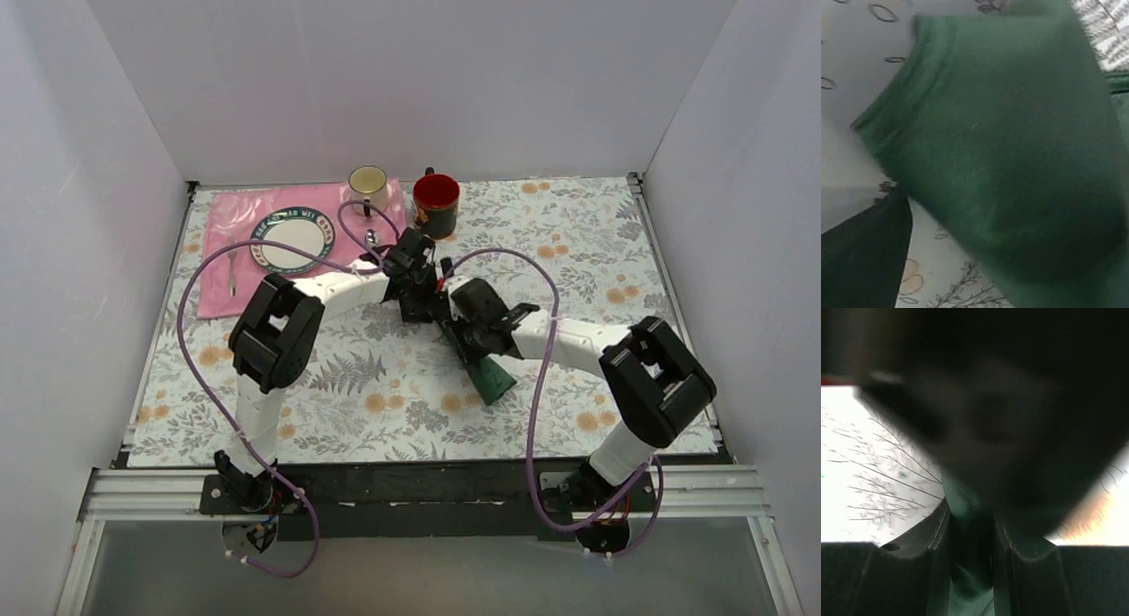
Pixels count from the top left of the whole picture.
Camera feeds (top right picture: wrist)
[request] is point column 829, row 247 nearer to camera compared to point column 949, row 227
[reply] yes
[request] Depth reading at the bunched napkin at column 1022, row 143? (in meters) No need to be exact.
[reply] About 0.13 m.
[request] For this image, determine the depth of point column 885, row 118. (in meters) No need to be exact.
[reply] I'd say 0.13 m.
